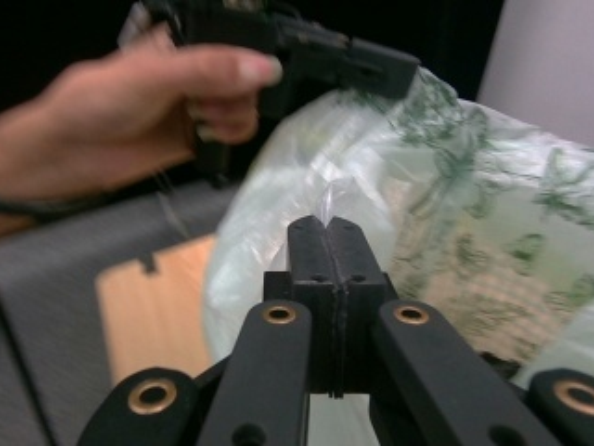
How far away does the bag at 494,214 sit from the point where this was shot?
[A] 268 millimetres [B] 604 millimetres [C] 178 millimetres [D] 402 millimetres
[A] 268 millimetres
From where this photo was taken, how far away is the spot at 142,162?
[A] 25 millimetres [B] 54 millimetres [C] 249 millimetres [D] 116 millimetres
[C] 249 millimetres
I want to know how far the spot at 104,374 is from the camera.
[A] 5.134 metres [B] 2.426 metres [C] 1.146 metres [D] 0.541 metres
[C] 1.146 metres
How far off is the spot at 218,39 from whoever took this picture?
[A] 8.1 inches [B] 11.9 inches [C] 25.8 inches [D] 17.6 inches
[A] 8.1 inches
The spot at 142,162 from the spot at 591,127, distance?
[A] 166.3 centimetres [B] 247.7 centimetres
[A] 166.3 centimetres
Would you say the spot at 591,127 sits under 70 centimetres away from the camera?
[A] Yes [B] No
[B] No
